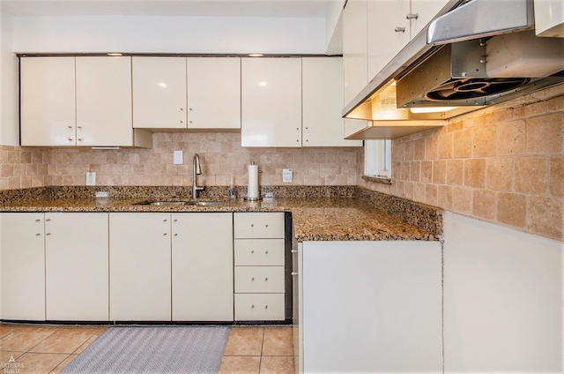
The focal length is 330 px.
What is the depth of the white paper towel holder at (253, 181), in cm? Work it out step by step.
Endpoints: (252, 162), (252, 201)
Physical span ~ 33.1 cm
Apparent span = 201 - 162 = 39 px
Distance = focal length * physical span / apparent span = 330 * 33.1 / 39 = 280.1 cm
